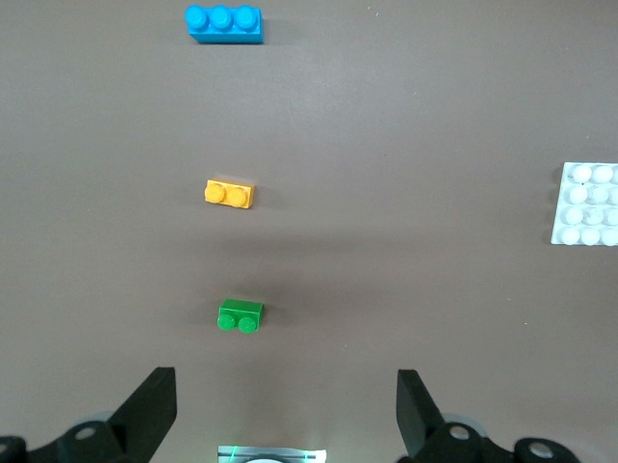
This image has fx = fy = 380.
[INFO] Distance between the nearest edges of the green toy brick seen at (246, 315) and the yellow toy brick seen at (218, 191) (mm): 157 millimetres
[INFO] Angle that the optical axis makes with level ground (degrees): 77°
